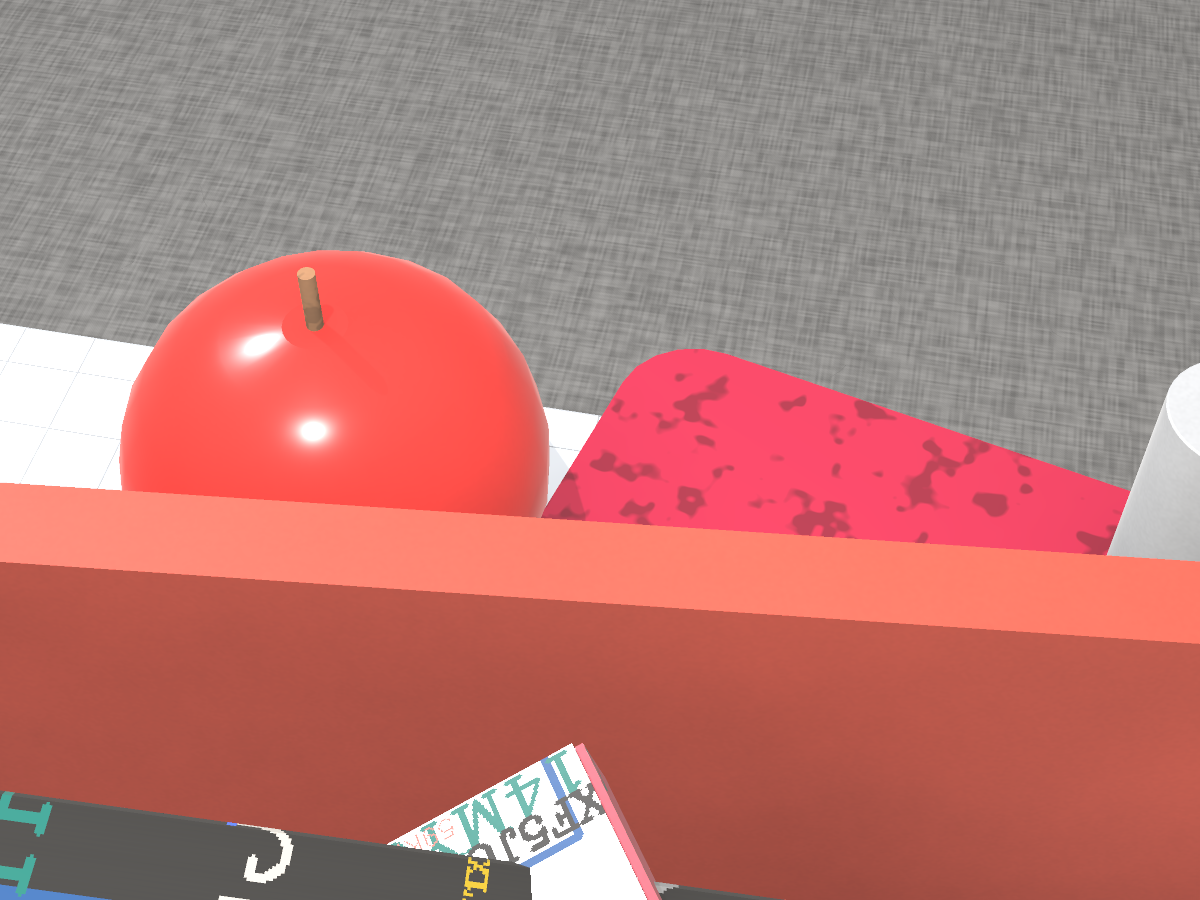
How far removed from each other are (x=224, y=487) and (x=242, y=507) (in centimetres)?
3.4

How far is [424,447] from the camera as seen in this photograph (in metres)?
0.248

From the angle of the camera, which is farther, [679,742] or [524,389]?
[524,389]

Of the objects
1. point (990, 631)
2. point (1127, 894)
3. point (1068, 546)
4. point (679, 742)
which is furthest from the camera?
point (1068, 546)

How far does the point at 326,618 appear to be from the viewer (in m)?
0.211

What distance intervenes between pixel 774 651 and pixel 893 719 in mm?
20

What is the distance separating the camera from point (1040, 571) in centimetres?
20.7

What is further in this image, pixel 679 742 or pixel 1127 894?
pixel 1127 894

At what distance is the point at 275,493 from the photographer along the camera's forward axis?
24.4 centimetres

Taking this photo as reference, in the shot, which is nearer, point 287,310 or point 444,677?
point 444,677

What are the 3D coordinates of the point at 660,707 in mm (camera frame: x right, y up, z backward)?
(7, -32, -221)

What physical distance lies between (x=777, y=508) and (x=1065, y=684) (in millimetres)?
102

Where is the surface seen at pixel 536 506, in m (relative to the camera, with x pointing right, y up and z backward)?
(-0.010, -0.008, -0.268)

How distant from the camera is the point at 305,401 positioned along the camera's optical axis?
245 mm

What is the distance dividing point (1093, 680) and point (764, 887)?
6.9 centimetres

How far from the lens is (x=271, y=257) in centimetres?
159.4

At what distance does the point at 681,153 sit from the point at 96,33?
2.004 ft

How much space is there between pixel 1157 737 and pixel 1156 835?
0.99 inches

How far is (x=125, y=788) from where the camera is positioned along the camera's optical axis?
248 mm

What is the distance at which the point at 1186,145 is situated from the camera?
1.693 meters

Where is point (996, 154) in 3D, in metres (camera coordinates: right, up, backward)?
(0.374, 0.279, -1.684)

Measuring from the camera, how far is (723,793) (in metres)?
0.236

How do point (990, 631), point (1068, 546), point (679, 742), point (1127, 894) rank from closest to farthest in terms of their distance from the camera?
1. point (990, 631)
2. point (679, 742)
3. point (1127, 894)
4. point (1068, 546)
